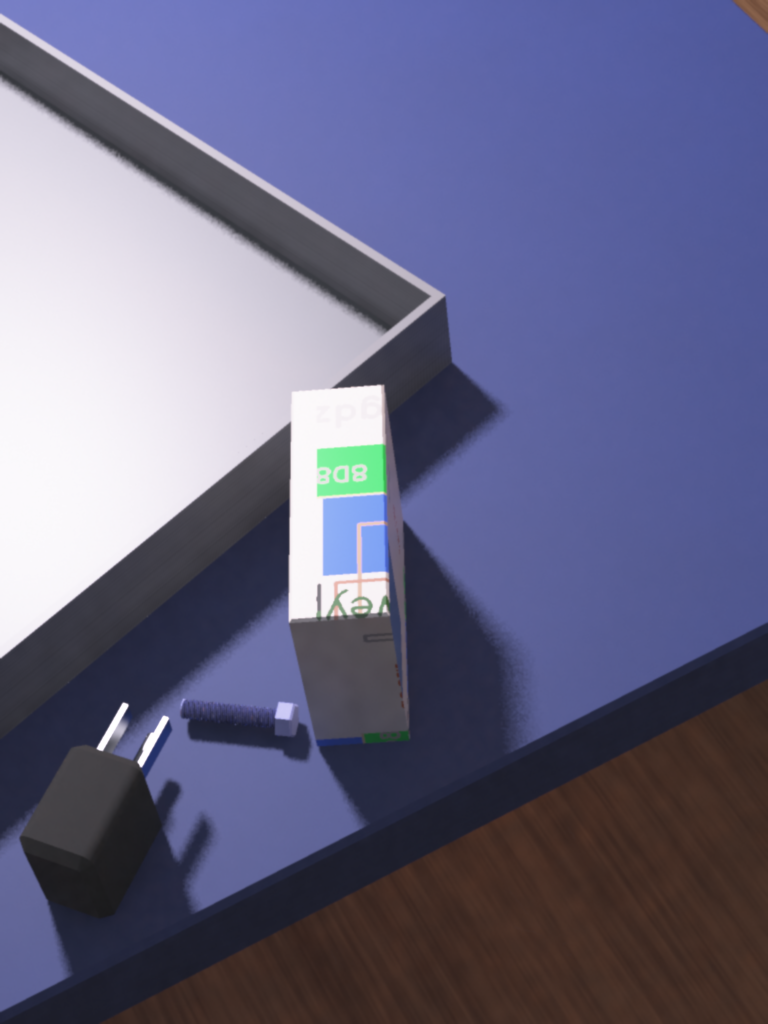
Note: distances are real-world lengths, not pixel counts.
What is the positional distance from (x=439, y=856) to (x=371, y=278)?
70.1 centimetres

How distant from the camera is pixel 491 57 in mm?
761

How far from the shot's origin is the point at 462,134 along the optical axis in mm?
736

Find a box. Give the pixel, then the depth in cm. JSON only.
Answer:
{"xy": [348, 567], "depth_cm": 54.1}

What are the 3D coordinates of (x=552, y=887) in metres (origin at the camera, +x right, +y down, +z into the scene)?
(0.106, 0.236, 1.279)

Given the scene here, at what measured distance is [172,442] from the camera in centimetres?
65.4

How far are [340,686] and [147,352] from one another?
173mm

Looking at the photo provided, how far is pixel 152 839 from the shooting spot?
563 millimetres

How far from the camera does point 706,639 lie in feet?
1.940

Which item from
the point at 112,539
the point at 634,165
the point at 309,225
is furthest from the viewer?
the point at 634,165

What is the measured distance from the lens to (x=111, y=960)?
1.795ft

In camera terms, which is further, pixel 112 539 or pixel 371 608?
pixel 112 539

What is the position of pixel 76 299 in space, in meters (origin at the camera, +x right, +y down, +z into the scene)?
(-0.105, -0.073, 0.698)

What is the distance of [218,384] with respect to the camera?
667 mm

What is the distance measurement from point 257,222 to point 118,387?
0.259ft

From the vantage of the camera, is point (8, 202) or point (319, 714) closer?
point (319, 714)

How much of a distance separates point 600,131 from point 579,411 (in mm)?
133

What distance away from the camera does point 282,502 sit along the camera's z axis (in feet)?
2.091
